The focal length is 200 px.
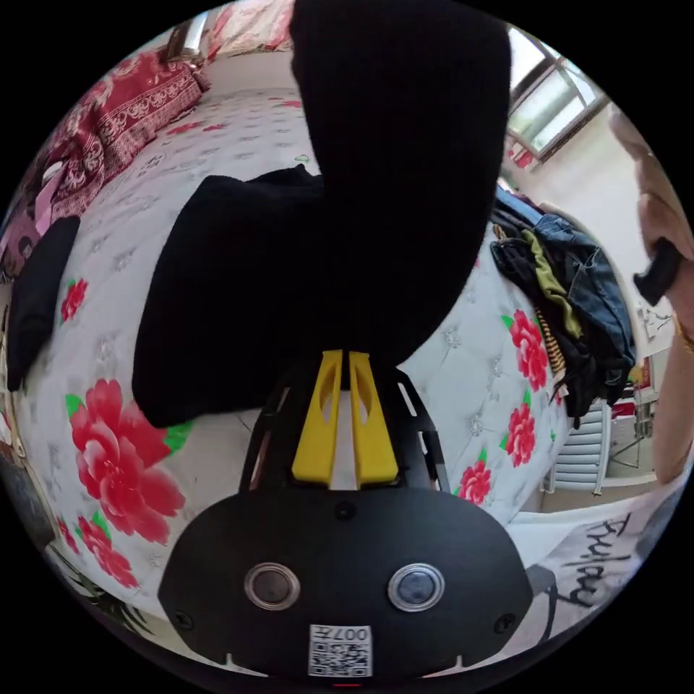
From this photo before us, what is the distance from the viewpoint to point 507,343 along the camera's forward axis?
348mm

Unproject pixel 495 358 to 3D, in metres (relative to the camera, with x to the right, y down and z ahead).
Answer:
(0.275, 0.012, 0.323)

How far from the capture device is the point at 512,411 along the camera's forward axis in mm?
309

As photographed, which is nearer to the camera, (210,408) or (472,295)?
(210,408)

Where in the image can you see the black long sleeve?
[303, 267]

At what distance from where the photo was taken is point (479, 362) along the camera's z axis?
306 millimetres

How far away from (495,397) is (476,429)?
0.256ft

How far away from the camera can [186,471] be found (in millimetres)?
150

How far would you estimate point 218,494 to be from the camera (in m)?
0.154

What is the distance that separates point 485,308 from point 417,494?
41.7 centimetres

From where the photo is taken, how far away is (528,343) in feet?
1.239

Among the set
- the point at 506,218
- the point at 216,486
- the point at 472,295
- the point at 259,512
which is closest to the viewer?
the point at 259,512

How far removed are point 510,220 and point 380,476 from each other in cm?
90.8

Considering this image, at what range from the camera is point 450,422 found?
261 millimetres

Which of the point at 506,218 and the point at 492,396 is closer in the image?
the point at 492,396

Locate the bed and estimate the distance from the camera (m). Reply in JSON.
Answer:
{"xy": [462, 361], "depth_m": 0.294}

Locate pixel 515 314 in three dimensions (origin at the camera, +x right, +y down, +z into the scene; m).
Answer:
(0.406, -0.093, 0.389)

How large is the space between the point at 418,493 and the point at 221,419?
0.664 ft

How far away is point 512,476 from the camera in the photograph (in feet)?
0.898
